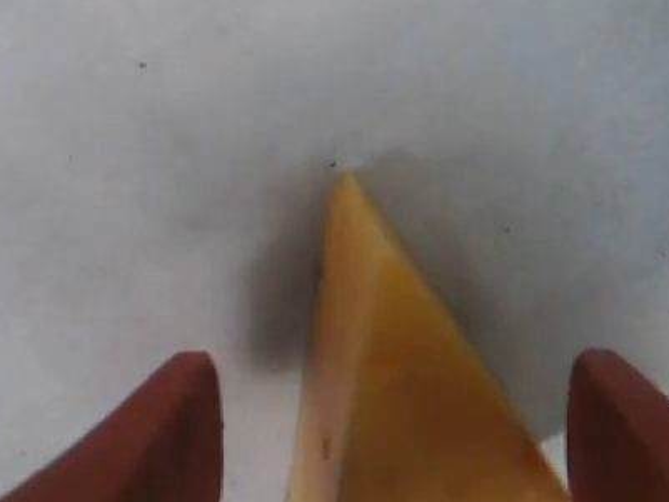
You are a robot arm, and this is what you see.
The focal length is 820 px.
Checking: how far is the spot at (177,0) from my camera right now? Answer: 116 mm
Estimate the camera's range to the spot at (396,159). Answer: 130 mm
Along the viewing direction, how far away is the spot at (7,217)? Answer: 125 mm
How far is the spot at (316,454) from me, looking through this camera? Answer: 127 mm
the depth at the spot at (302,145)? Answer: 127 mm
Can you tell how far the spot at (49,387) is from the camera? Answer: 137 mm
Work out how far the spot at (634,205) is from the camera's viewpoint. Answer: 140 mm
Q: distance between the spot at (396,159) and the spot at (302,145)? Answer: 15 mm
